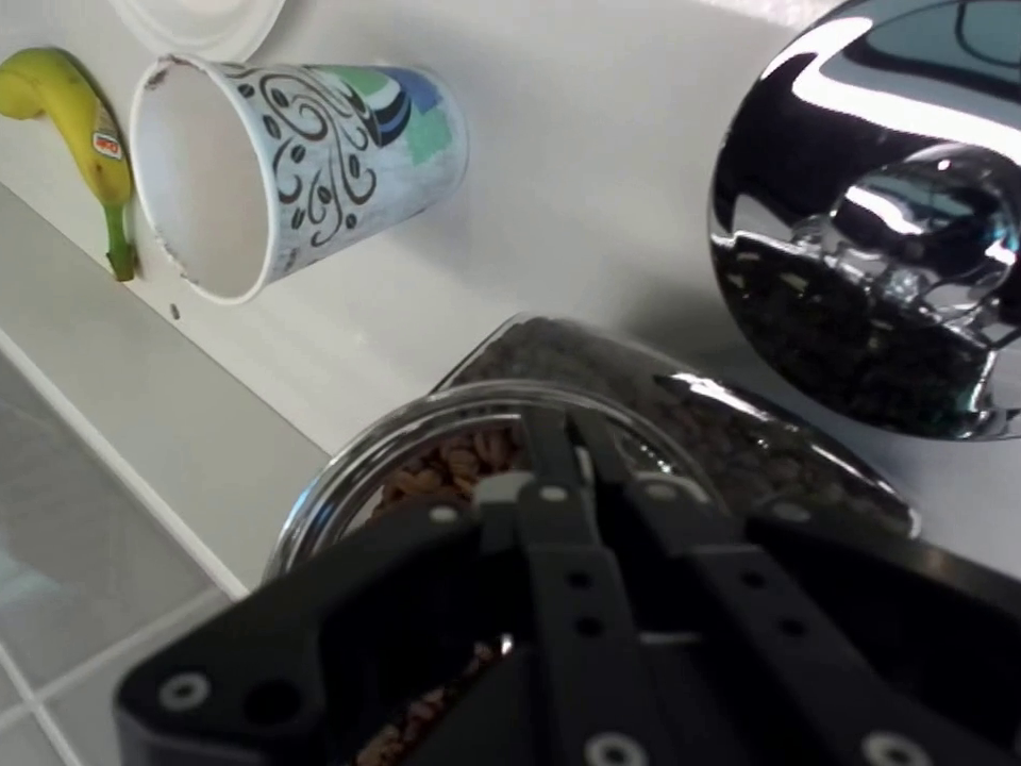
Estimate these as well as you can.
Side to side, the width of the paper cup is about 0.073 m.
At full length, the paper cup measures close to 0.126 m.
